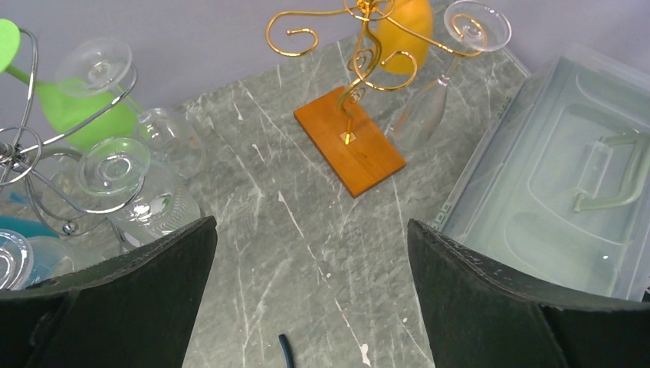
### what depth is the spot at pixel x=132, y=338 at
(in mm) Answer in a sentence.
The spot at pixel x=132, y=338 has a depth from the camera of 85 mm.

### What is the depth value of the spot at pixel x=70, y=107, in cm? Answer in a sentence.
The spot at pixel x=70, y=107 sits 35.7 cm from the camera.

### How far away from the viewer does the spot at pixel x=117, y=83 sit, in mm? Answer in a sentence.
The spot at pixel x=117, y=83 is at a depth of 287 mm.

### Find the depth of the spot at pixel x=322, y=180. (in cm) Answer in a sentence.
The spot at pixel x=322, y=180 appears at a camera distance of 62.5 cm.

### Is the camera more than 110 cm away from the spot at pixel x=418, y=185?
no

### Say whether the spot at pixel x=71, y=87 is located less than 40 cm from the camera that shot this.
yes

